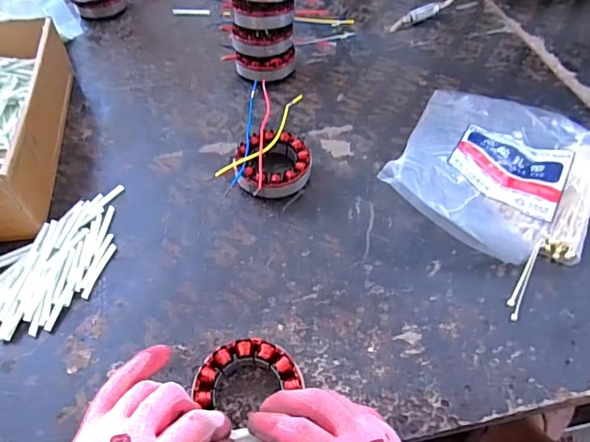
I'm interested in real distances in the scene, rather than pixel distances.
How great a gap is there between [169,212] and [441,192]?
28.7 centimetres

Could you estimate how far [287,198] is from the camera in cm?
49.0

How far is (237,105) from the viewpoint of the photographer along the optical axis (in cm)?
59.1

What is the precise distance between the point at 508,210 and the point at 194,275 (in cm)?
32.8

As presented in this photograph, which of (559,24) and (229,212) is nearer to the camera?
(229,212)

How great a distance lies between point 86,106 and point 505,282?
55.8 cm

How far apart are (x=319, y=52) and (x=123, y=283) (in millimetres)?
451

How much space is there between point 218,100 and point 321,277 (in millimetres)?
306

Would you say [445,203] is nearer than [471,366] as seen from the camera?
No

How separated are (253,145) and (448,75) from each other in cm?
31.9

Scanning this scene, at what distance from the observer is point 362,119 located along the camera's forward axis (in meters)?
0.57

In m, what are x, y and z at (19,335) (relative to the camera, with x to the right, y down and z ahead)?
(-0.255, 0.106, 0.387)

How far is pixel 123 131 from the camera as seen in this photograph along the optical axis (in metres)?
0.56

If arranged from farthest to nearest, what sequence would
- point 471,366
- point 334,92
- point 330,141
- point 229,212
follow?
point 334,92
point 330,141
point 229,212
point 471,366

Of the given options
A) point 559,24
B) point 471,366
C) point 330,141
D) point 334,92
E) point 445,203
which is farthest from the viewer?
point 559,24

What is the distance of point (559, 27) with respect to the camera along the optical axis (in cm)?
70.2

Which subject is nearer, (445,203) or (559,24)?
(445,203)

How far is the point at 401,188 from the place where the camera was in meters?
0.43

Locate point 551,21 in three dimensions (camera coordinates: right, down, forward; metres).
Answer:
(0.403, -0.316, 0.713)

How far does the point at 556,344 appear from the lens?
1.291 feet

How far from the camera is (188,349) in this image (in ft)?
1.27

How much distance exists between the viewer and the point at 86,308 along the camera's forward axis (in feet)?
1.33

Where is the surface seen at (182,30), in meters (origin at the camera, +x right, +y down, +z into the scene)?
(-0.185, -0.314, 0.704)
